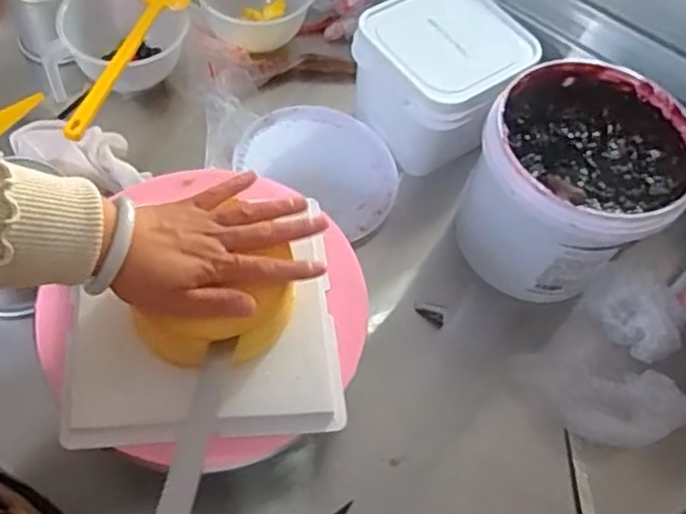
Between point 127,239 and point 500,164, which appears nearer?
point 127,239

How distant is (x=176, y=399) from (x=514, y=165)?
1.242 feet

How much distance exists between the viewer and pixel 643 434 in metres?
0.674

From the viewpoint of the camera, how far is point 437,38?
2.569 feet

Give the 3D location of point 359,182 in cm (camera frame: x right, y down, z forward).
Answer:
(1.9, -9.1, 83.9)

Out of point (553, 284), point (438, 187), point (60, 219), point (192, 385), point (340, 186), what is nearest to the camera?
point (60, 219)

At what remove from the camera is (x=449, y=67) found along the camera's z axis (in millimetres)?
765

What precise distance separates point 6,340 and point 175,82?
389 mm

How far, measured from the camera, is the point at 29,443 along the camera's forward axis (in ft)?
2.215

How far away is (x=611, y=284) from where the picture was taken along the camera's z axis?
2.601ft

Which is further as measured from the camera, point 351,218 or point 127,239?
point 351,218

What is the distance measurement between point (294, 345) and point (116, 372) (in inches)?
5.95

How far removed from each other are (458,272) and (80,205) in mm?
569

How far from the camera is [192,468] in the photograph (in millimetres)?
477

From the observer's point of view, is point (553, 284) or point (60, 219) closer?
point (60, 219)

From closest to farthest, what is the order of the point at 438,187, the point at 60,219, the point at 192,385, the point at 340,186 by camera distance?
the point at 60,219 < the point at 192,385 < the point at 340,186 < the point at 438,187

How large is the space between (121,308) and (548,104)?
0.478 metres

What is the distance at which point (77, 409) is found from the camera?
529mm

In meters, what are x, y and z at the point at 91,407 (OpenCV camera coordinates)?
(-0.205, 0.123, 0.531)

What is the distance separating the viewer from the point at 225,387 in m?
0.547

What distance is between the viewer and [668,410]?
696 millimetres

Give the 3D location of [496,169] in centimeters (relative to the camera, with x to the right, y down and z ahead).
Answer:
(14.6, -8.4, 67.4)

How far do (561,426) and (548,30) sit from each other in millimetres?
491
